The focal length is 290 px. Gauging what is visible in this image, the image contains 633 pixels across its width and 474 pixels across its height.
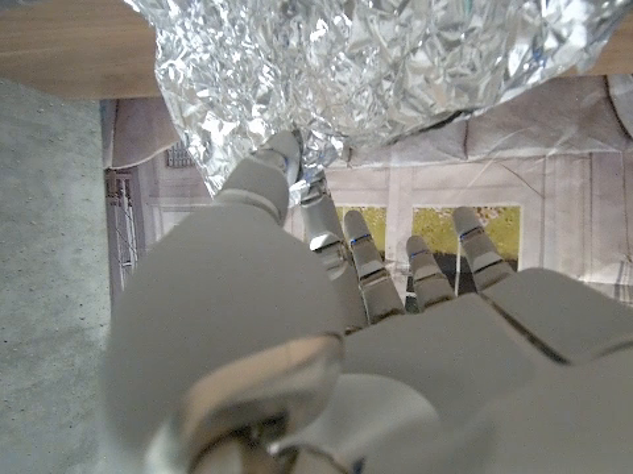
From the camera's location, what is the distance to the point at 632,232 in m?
0.303

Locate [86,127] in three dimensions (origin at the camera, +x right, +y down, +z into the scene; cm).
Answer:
(-55.4, -24.6, 80.2)

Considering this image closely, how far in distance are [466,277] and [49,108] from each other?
936 millimetres

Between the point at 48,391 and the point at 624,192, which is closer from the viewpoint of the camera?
the point at 624,192

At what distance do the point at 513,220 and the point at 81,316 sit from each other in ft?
3.312

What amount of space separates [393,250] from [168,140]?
21.43 inches

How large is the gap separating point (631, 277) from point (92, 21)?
2.383 ft

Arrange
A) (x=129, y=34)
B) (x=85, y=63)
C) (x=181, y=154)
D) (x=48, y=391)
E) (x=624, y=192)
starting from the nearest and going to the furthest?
(x=624, y=192), (x=129, y=34), (x=85, y=63), (x=181, y=154), (x=48, y=391)

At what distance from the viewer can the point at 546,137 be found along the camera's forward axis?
14.12 inches

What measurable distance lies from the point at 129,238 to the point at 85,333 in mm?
300

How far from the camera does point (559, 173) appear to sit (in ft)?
1.133

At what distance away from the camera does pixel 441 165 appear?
0.422 meters

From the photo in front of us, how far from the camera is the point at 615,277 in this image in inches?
11.95

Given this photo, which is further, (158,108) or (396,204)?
(158,108)

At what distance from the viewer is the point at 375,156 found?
0.474 m

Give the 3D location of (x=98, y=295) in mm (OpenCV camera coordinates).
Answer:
(-573, 146, 860)

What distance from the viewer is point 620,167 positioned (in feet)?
1.048

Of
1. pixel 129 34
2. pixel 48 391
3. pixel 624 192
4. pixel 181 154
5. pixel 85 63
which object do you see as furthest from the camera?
pixel 48 391

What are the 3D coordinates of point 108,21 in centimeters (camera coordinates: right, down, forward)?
(-26.1, -25.3, 42.0)

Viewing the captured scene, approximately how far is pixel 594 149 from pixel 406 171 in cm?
23.9

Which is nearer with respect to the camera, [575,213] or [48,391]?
[575,213]

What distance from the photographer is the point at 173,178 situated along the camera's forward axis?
70.0cm

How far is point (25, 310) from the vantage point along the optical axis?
2.484ft
